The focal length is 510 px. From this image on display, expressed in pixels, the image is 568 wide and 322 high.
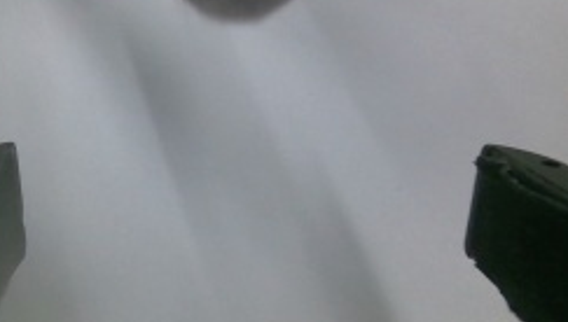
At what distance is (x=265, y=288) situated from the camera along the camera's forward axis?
0.525 feet

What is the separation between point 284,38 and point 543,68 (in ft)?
0.283

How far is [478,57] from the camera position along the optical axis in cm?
18.4

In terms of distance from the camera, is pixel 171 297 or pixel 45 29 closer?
pixel 171 297

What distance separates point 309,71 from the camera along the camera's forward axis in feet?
0.597

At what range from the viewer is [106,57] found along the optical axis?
183 mm

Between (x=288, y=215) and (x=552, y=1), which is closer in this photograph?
(x=288, y=215)

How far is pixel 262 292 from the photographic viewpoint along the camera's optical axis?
160 mm

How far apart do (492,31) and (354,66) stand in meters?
0.049

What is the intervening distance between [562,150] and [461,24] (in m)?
0.052

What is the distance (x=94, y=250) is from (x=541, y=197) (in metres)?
0.130

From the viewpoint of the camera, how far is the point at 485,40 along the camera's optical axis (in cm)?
18.6

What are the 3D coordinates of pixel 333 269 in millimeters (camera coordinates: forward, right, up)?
(162, 14, -33)

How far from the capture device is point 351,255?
0.164 m

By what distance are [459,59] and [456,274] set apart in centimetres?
7.2

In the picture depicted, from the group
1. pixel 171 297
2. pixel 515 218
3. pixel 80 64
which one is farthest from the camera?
pixel 80 64

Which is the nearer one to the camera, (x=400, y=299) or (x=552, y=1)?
(x=400, y=299)

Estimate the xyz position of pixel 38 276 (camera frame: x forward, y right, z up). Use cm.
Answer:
(15.9, -8.1, -3.9)

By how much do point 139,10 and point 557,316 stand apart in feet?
0.540

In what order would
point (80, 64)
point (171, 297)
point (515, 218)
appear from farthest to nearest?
point (80, 64) > point (171, 297) > point (515, 218)

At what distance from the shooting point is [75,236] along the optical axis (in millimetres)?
163

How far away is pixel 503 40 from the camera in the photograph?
186mm

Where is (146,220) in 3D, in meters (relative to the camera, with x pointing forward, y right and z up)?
(0.165, -0.046, -0.020)
